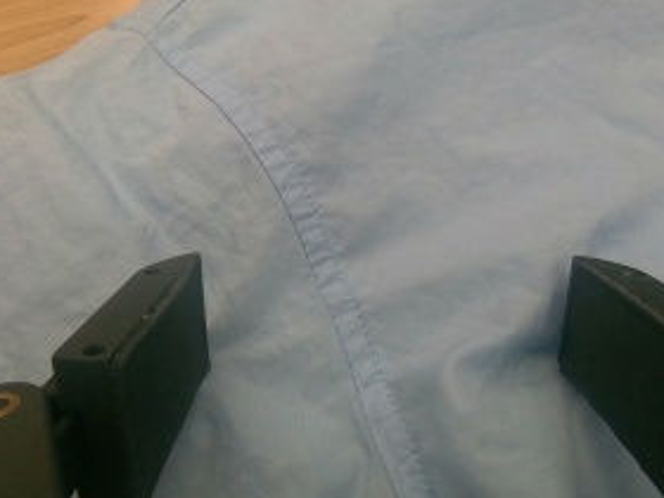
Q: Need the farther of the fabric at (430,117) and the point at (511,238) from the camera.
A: The fabric at (430,117) is further.
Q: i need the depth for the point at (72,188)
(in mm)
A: The depth is 109 mm.
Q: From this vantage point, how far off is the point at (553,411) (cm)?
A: I'd say 8.8 cm.
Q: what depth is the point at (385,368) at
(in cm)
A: Roughly 9.0 cm from the viewpoint.
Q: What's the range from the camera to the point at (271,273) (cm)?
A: Estimated at 9.9 cm.
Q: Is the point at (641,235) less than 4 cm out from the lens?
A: no
